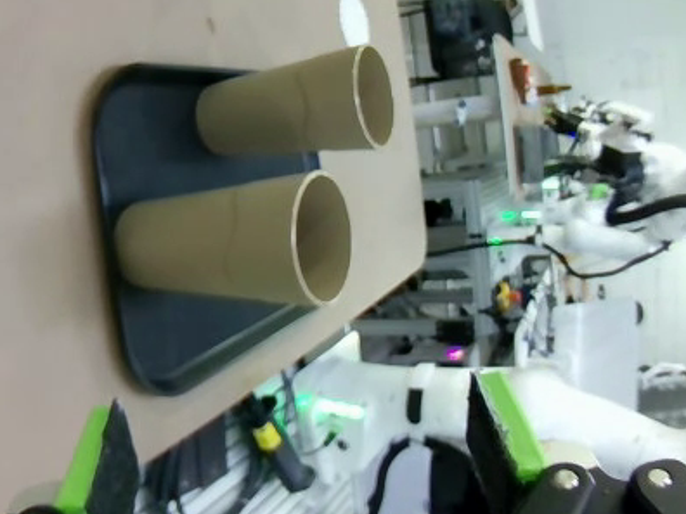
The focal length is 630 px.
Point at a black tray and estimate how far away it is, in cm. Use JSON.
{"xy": [181, 338], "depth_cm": 50.5}
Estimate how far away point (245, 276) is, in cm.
38.1
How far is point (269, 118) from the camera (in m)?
0.50
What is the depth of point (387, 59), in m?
1.00
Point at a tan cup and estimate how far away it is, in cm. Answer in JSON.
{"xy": [269, 241], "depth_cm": 36.5}
